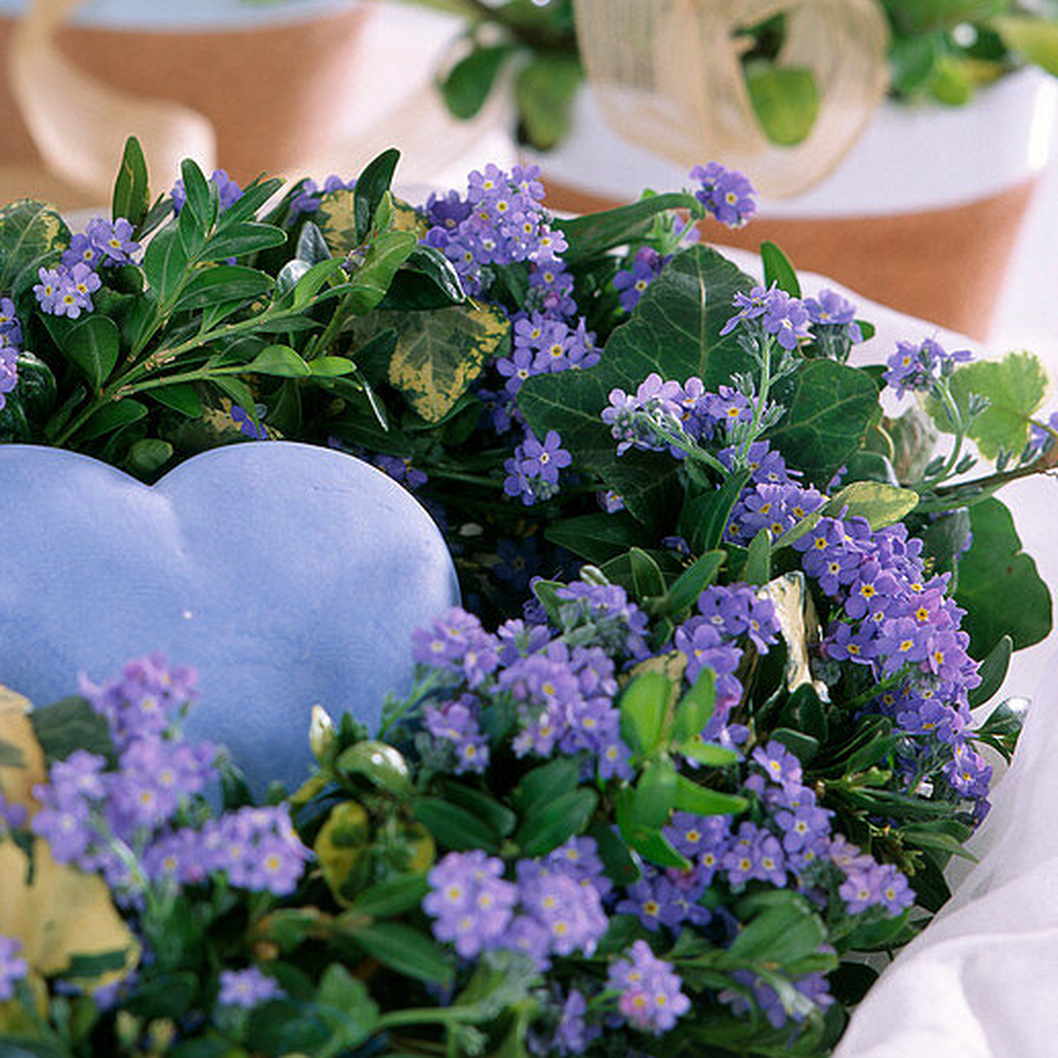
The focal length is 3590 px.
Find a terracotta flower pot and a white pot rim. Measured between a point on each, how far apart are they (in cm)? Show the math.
Terracotta flower pot: pixel (874, 201), depth ~ 75.6 cm
White pot rim: pixel (872, 171), depth ~ 75.5 cm
Difference across the image ~ 0.6 cm
Depth difference = 75.6 - 75.5 = 0.1 cm
Total distance = sqrt(difference across the image**2 + depth difference**2) = sqrt(0.6**2 + 0.1**2) = 0.6 cm
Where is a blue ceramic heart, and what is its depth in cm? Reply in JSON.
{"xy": [169, 581], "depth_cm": 52.0}
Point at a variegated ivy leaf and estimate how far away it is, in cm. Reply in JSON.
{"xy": [17, 911], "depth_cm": 47.2}
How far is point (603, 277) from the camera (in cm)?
57.5
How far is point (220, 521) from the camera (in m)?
0.526
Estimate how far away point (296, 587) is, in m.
0.520
